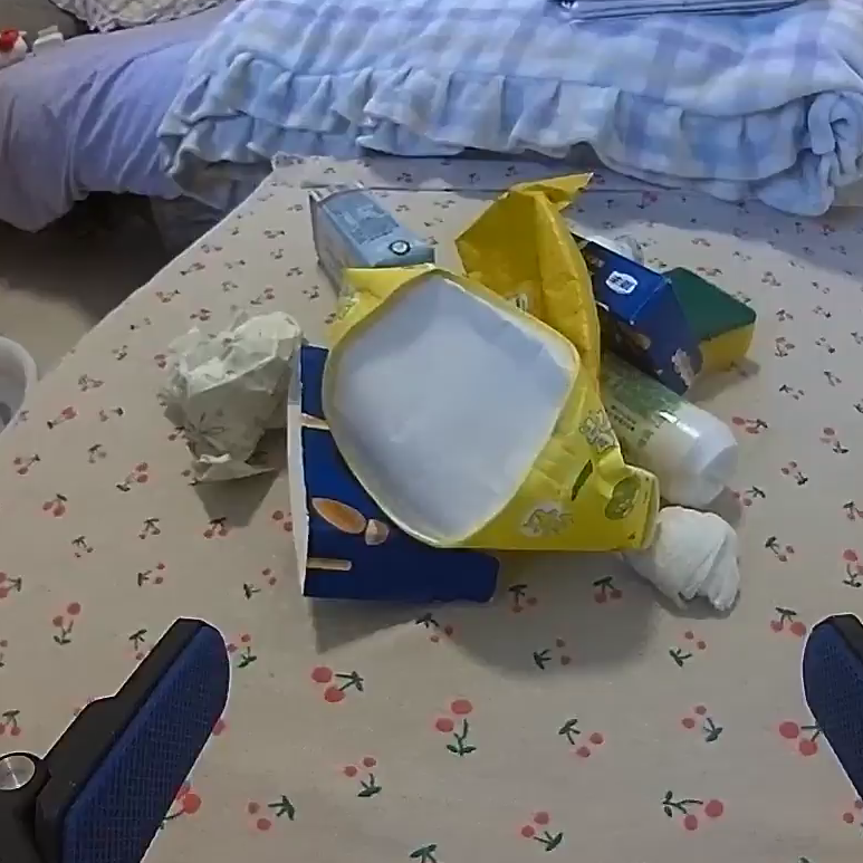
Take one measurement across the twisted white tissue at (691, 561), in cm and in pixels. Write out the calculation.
True size ~ 3.2 cm
Edge pixels: (669, 593), (723, 519)
Size in the image = sqrt((723 - 669)**2 + (593 - 519)**2) = 92 px
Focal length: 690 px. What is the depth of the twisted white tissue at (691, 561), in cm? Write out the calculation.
Distance = focal length * true size / size in the image = 690 * 3.2 / 92 = 24.0 cm
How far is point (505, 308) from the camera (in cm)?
21.5
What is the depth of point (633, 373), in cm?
27.8
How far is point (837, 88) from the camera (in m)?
0.387
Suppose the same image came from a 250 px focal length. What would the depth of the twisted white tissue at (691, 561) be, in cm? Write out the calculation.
Distance = focal length * true size / size in the image = 250 * 3.2 / 92 = 8.7 cm
